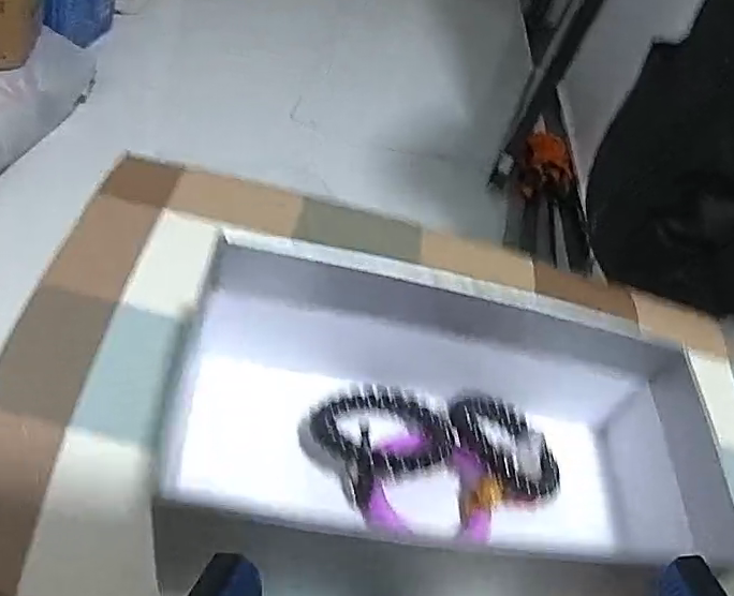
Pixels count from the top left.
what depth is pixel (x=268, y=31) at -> 1.437m.
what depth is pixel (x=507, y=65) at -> 1.676m.
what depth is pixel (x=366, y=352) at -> 0.244m.
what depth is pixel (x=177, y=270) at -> 0.277m.
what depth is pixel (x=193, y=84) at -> 1.195m.
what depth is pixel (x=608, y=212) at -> 0.608m.
